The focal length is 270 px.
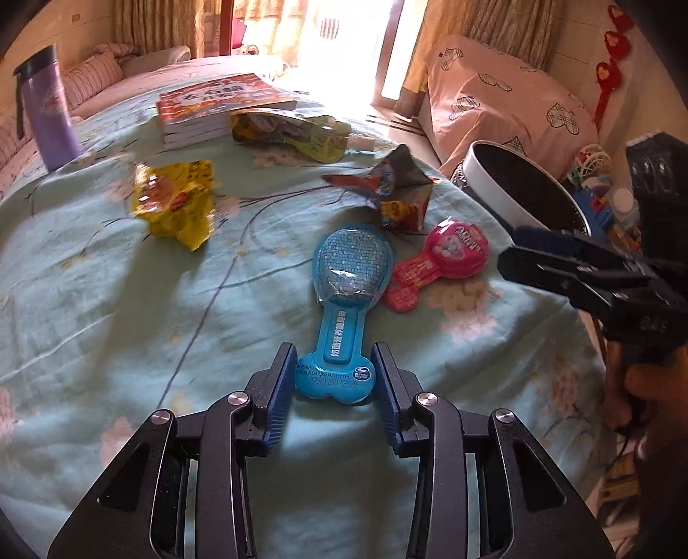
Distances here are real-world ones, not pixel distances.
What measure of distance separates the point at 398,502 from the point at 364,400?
0.054 meters

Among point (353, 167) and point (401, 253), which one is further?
point (353, 167)

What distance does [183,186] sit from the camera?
14.0cm

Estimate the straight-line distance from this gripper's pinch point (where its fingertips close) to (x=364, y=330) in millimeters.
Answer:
21

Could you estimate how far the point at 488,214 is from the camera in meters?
0.201

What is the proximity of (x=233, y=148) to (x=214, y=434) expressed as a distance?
0.811ft

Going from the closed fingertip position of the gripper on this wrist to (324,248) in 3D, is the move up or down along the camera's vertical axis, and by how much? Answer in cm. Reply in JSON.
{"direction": "up", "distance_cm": 5.4}

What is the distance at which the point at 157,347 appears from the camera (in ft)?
0.374

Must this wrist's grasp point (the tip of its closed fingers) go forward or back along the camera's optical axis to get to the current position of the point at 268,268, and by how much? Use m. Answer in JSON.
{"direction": "forward", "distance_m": 0.022}

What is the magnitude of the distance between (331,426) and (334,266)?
8.0cm

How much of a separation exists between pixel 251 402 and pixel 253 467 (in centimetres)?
4.3

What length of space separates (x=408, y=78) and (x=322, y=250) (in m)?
2.061

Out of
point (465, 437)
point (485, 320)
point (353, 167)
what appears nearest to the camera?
point (465, 437)

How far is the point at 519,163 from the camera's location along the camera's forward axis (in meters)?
0.302

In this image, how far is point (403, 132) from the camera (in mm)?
1563

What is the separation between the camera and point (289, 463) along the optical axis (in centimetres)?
9.3

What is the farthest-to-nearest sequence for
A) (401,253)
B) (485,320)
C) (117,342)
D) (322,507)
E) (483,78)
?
(483,78)
(401,253)
(485,320)
(117,342)
(322,507)

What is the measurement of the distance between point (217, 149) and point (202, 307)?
176 mm

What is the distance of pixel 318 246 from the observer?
0.547 feet

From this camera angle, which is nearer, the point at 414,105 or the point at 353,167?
the point at 353,167

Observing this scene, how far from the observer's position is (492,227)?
19.3 centimetres

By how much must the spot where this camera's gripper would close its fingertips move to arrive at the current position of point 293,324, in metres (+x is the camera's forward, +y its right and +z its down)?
(0.004, -0.019, -0.013)

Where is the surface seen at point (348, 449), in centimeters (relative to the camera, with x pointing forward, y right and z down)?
(9.9, 0.8, 7.2)

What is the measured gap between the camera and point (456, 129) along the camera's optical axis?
0.983m

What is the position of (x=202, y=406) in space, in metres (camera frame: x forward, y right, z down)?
(0.102, -0.059, 0.057)

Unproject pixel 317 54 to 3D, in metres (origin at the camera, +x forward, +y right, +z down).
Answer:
(2.306, -0.168, -2.728)

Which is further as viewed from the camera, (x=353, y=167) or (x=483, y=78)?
(x=483, y=78)
